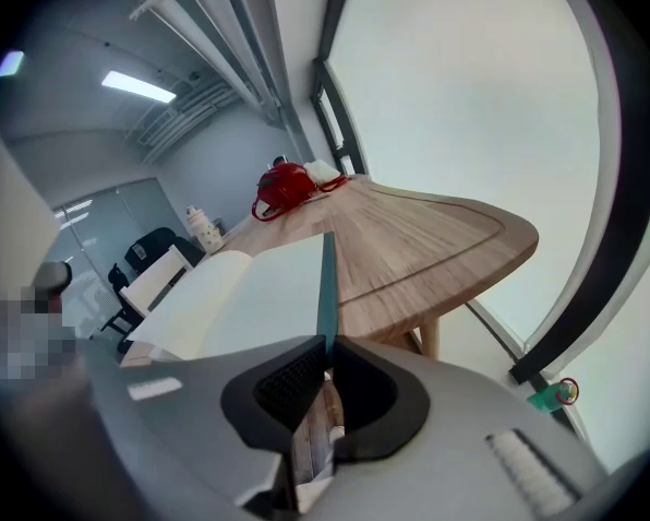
Find the green cover. Give the pixel, then the depth in millimetres.
(x=326, y=285), 160 millimeters
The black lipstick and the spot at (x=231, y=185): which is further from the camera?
Not in frame.
Which is farther from the spot the photo was taken from, the spot at (x=388, y=210) or the spot at (x=396, y=317)?
spot at (x=388, y=210)
